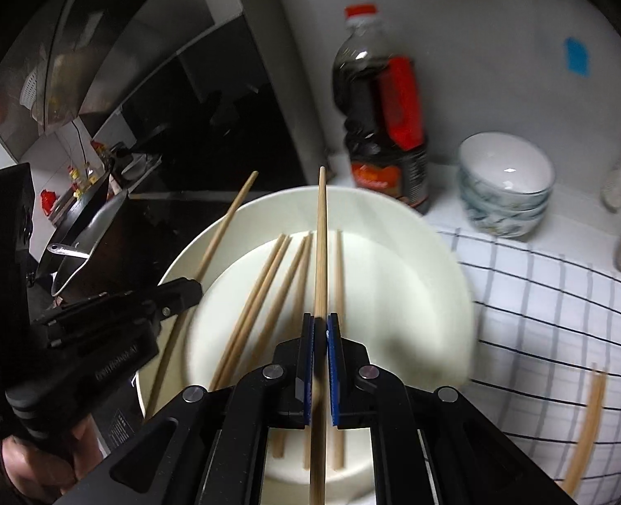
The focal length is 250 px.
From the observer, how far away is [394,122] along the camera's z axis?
0.221 metres

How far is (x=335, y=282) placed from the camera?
24.7 centimetres

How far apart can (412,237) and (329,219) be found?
0.333ft

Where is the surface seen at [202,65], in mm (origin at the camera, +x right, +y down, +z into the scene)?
(-153, -263, 259)

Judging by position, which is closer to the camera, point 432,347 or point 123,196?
point 432,347

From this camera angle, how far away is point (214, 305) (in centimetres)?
27.5

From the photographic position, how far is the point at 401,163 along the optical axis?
24.5 cm

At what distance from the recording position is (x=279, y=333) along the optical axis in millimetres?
230

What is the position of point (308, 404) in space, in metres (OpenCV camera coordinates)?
(-0.001, 0.047, 0.069)

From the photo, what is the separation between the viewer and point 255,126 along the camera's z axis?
0.320m

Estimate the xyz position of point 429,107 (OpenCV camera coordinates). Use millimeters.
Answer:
(153, -192, 266)

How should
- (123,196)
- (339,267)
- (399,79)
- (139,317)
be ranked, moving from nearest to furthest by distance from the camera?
(139,317) → (399,79) → (339,267) → (123,196)

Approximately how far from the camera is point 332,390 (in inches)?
2.92

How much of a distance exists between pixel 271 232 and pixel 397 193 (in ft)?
0.510

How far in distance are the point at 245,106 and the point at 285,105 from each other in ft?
0.191

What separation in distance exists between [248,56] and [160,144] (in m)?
0.354

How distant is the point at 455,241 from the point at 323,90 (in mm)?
276

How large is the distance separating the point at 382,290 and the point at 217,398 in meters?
0.188

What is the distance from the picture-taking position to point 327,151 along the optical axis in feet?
1.316

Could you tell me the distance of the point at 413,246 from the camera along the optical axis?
216 mm

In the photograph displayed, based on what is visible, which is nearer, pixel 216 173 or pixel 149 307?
pixel 149 307

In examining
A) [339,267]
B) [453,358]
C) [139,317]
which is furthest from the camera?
[339,267]

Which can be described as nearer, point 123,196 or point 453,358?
point 453,358
